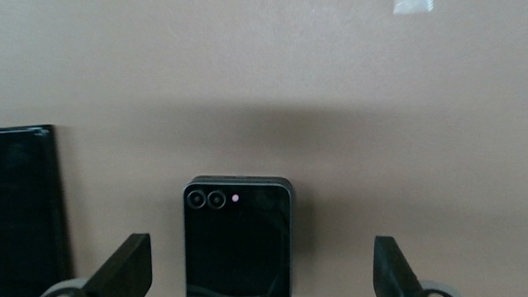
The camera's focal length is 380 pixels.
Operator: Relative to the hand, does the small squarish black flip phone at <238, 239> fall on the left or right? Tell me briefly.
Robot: Left!
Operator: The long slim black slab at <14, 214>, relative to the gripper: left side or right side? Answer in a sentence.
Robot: The answer is left.
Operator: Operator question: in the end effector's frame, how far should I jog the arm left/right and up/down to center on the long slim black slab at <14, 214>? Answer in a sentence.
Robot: You'd move 18.1 cm left and 2.5 cm down.
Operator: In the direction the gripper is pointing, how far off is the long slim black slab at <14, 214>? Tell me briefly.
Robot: About 9.5 cm.
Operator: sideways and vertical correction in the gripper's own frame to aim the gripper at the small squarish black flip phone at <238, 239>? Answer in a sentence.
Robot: Move 2.2 cm left and 3.3 cm down.
